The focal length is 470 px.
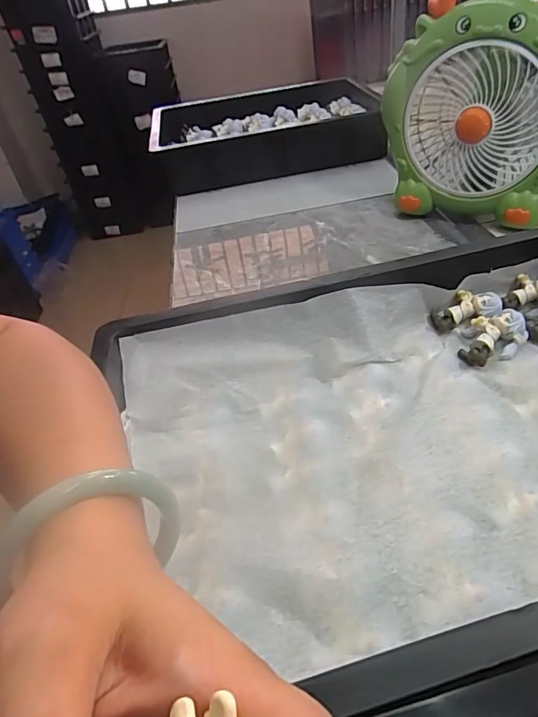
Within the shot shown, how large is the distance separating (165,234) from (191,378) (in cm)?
233.3

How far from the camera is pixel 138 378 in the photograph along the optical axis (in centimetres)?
39.5

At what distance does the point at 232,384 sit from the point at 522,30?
487mm

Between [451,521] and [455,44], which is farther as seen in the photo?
[455,44]

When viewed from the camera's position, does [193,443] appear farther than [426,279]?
No

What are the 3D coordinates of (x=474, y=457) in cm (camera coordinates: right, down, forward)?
(14.2, 6.8, 32.1)

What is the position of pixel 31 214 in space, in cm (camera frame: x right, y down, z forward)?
(-122.6, -75.4, 250.8)

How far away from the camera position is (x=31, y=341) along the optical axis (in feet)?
0.944

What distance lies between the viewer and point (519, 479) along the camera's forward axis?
12.19 inches

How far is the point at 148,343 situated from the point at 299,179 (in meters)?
0.547

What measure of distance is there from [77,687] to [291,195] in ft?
2.498

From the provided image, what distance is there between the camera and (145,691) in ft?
0.376

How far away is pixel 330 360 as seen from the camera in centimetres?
41.4

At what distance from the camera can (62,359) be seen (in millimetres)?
291

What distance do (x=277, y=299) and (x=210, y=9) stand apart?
228.3 centimetres

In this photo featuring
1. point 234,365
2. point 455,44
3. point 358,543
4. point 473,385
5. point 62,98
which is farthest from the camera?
point 62,98

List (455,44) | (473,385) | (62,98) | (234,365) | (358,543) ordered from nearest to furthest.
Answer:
(358,543), (473,385), (234,365), (455,44), (62,98)

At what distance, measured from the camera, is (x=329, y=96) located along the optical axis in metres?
0.968

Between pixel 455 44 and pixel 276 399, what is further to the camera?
pixel 455 44

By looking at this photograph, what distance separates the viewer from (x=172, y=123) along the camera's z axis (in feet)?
3.309

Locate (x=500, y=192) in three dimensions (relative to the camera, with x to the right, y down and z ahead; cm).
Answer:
(29.7, -21.2, 56.9)

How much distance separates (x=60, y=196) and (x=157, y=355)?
2.479 m

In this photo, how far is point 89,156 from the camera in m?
2.294
